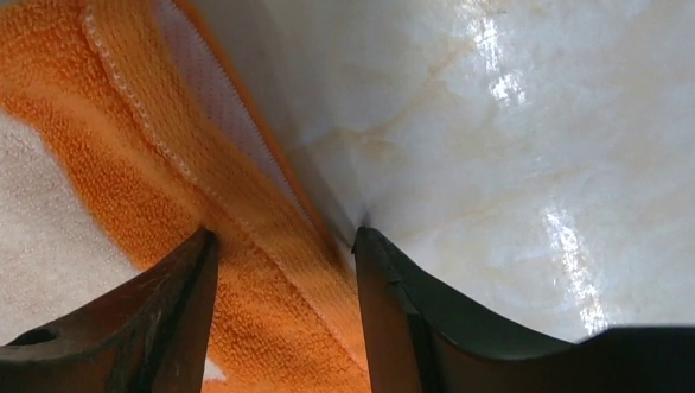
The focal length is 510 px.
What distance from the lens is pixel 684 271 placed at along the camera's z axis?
16.3 centimetres

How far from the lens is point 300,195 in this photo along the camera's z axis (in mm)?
141

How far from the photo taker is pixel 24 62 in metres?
0.108

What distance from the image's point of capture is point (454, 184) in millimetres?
143

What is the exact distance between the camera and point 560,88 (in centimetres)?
12.8

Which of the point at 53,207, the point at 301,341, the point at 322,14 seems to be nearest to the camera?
the point at 322,14

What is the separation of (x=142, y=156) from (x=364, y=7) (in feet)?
0.213

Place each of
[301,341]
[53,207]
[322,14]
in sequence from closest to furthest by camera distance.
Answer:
[322,14]
[53,207]
[301,341]

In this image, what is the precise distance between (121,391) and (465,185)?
4.06 inches

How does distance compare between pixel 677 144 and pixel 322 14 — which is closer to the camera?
pixel 322 14

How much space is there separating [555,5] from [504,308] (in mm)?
95

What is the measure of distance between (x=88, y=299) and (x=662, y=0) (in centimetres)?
17.4

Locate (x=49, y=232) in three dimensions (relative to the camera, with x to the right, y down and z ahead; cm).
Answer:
(-8.6, 1.0, 14.1)

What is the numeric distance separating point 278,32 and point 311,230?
5.5 cm

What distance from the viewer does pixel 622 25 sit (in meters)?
0.120

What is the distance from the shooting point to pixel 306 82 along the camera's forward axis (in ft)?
0.411

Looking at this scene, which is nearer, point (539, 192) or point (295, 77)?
point (295, 77)

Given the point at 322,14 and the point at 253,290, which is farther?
the point at 253,290

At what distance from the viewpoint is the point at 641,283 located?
166 millimetres

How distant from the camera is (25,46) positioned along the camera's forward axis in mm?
106

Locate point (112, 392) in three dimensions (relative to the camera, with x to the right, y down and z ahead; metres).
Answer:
(-0.029, 0.024, 0.062)

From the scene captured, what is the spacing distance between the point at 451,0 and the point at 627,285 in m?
0.107

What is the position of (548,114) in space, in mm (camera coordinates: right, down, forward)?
(50, -21, 132)
